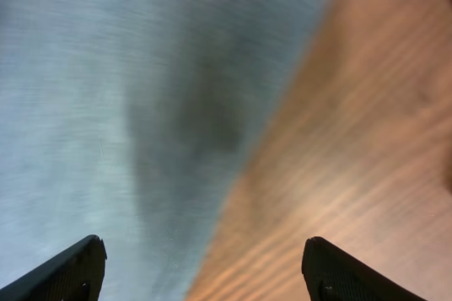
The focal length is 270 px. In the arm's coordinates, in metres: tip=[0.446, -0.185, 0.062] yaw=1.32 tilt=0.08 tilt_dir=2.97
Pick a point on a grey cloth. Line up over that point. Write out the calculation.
Grey cloth: at (109, 96)
Where the gripper would land: (204, 173)
Gap right in the image ≈ -0.050 m
Gap up in the image ≈ 0.042 m
Image right, in the arm's axes = (cos(yaw), sin(yaw)) = (cos(1.32), sin(1.32)) = (0.248, 0.969)
Image up, in the arm's axes = (-sin(yaw), cos(yaw)) = (-0.969, 0.248)
Move = gap right × image right + gap up × image up = -0.050 × (0.248, 0.969) + 0.042 × (-0.969, 0.248) = (-0.053, -0.038) m
Goal = tip + move = (0.446, -0.185) + (-0.053, -0.038) = (0.393, -0.223) m
Length of the move = √((-0.053)² + (-0.038)²) = 0.065 m
Lined up to begin with (within 0.02 m)? 0.065 ≥ 0.02, so no
